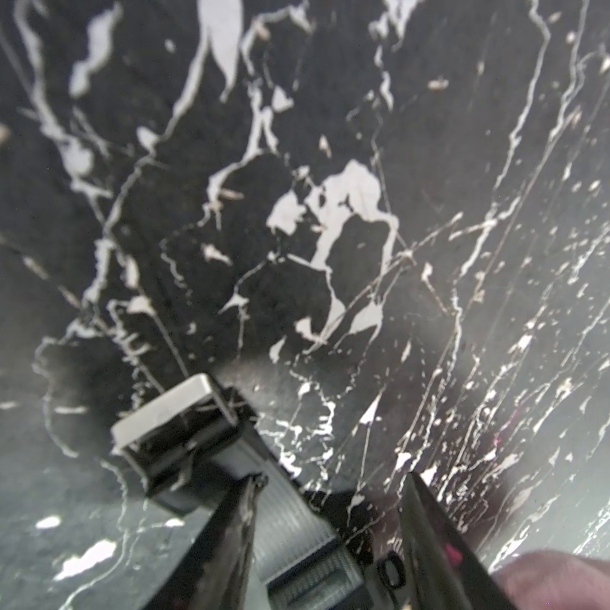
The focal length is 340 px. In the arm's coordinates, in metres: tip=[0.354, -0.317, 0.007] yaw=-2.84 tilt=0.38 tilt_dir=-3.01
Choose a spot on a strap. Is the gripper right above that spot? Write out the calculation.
Strap: at (285, 534)
Going straight down, the gripper lands at: (318, 457)
Error right in the picture ~ -0.014 m
Error up in the picture ~ -0.017 m
Picture right, in the arm's axes = (cos(yaw), sin(yaw)) = (cos(-2.84), sin(-2.84)) = (-0.955, -0.297)
Picture up, in the arm's axes = (-sin(yaw), cos(yaw)) = (0.297, -0.955)
Move = error right * picture right + error up * picture up = -0.014 * (-0.955, -0.297) + (-0.017) * (0.297, -0.955) = (0.008, 0.020) m
Target = tip + move = (0.354, -0.317) + (0.008, 0.020) = (0.362, -0.297) m
Length of the move = sqrt(0.008**2 + 0.020**2) = 0.022 m
Lined up (within 0.02 m)? 0.022 >= 0.02, so no
